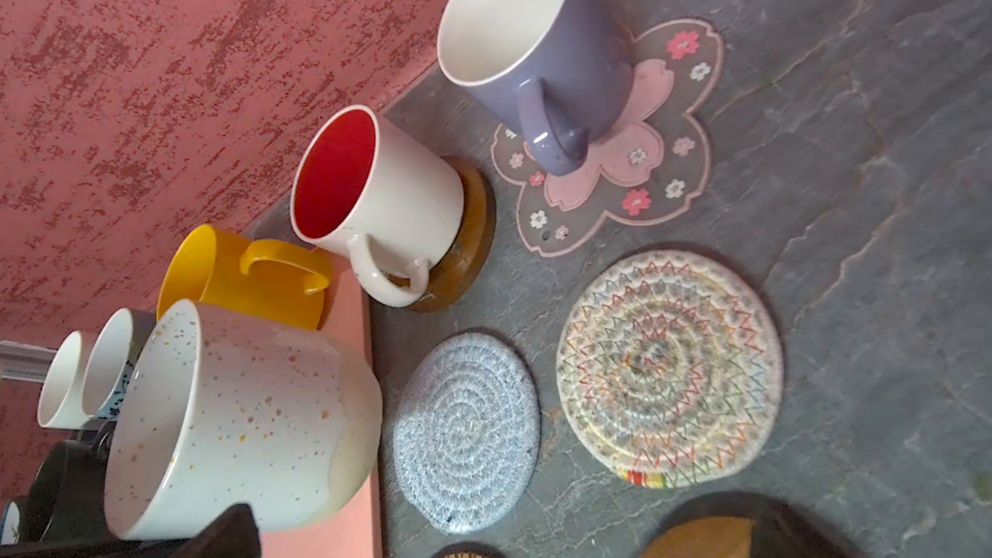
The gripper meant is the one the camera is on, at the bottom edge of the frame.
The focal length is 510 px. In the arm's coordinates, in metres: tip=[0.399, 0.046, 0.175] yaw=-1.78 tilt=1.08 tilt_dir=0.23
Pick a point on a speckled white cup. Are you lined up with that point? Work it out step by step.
Speckled white cup: pixel (248, 421)
Going straight down, the gripper lands at: (729, 521)
Error right in the image ≈ -0.135 m
Error up in the image ≈ 0.036 m
Image right, in the arm's axes = (cos(yaw), sin(yaw)) = (cos(-1.78), sin(-1.78)) = (-0.208, -0.978)
Image up, in the arm's axes = (-sin(yaw), cos(yaw)) = (0.978, -0.208)
Move = error right · image right + error up · image up = -0.135 · (-0.208, -0.978) + 0.036 · (0.978, -0.208) = (0.063, 0.125) m
Target = tip + move = (0.399, 0.046) + (0.063, 0.125) = (0.462, 0.171) m
Length of the move = √(0.063² + 0.125²) = 0.140 m
Lined up (within 0.02 m)? 0.140 ≥ 0.02, so no
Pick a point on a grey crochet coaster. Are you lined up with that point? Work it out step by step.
Grey crochet coaster: pixel (468, 424)
Going straight down, the gripper lands at: (729, 521)
Error right in the image ≈ -0.137 m
Error up in the image ≈ 0.049 m
Image right, in the arm's axes = (cos(yaw), sin(yaw)) = (cos(-1.78), sin(-1.78)) = (-0.208, -0.978)
Image up, in the arm's axes = (-sin(yaw), cos(yaw)) = (0.978, -0.208)
Move = error right · image right + error up · image up = -0.137 · (-0.208, -0.978) + 0.049 · (0.978, -0.208) = (0.076, 0.124) m
Target = tip + move = (0.399, 0.046) + (0.076, 0.124) = (0.475, 0.170) m
Length of the move = √(0.076² + 0.124²) = 0.145 m
Lined up (within 0.02 m)? 0.145 ≥ 0.02, so no
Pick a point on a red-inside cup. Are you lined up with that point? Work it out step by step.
Red-inside cup: pixel (338, 161)
Going straight down, the gripper lands at: (729, 521)
Error right in the image ≈ -0.188 m
Error up in the image ≈ 0.203 m
Image right, in the arm's axes = (cos(yaw), sin(yaw)) = (cos(-1.78), sin(-1.78)) = (-0.208, -0.978)
Image up, in the arm's axes = (-sin(yaw), cos(yaw)) = (0.978, -0.208)
Move = error right · image right + error up · image up = -0.188 · (-0.208, -0.978) + 0.203 · (0.978, -0.208) = (0.238, 0.142) m
Target = tip + move = (0.399, 0.046) + (0.238, 0.142) = (0.637, 0.188) m
Length of the move = √(0.238² + 0.142²) = 0.277 m
Lined up (within 0.02 m)? 0.277 ≥ 0.02, so no
